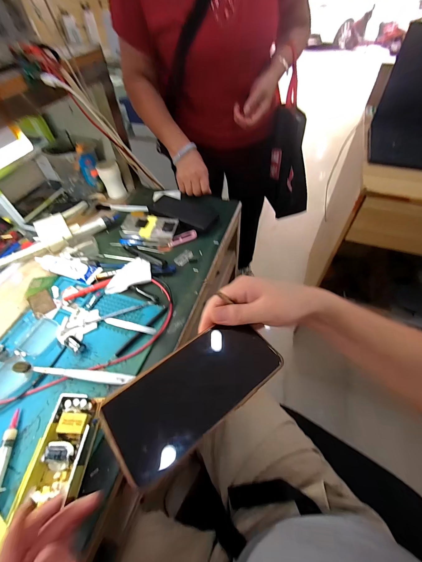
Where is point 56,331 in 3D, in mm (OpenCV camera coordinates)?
(-263, 86, 417)

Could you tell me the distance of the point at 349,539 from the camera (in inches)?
11.77

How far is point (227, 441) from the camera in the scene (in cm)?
53.8

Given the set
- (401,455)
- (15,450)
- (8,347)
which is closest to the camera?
(15,450)

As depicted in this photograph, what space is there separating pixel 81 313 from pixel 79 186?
37.3 cm

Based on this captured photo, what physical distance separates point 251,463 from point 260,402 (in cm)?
11.6

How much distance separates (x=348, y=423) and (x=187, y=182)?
3.495 ft

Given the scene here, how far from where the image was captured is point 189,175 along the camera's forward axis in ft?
2.00

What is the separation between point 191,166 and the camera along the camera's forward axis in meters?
0.61

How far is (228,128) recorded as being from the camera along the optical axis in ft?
2.27

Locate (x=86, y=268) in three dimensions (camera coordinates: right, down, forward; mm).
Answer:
(-256, -26, 500)

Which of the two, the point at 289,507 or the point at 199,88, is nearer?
the point at 289,507

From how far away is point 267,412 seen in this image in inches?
21.41

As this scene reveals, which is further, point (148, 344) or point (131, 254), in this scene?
point (131, 254)

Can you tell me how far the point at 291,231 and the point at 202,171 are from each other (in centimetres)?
114.9

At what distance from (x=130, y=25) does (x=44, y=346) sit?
677 mm

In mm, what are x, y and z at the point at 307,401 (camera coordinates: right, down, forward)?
(422, 527, 1064)

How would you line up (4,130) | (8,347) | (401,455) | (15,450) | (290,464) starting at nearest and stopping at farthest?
(15,450) < (4,130) < (8,347) < (290,464) < (401,455)

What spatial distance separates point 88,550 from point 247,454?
0.33 metres

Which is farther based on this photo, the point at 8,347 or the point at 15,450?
the point at 8,347

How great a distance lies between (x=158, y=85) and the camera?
59.4cm

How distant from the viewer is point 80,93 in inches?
16.89

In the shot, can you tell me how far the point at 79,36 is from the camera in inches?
55.98
